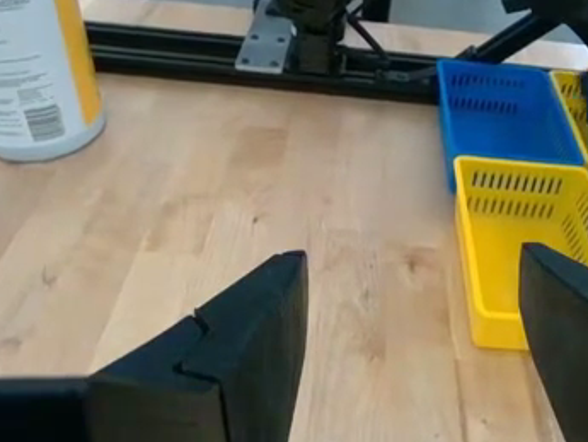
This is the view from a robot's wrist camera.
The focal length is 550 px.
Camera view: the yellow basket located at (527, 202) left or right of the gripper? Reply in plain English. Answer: From the hand's current position, the yellow basket located at (527, 202) is to the right.
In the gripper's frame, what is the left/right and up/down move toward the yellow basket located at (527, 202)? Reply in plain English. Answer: To center the yellow basket located at (527, 202) on the tool axis, the gripper moves 13.0 cm right and 13.1 cm down.
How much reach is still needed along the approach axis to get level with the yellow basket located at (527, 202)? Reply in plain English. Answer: Ignoring sideways offset, the yellow basket located at (527, 202) is ahead of the fingertips along the gripper's axis by 32.8 cm.
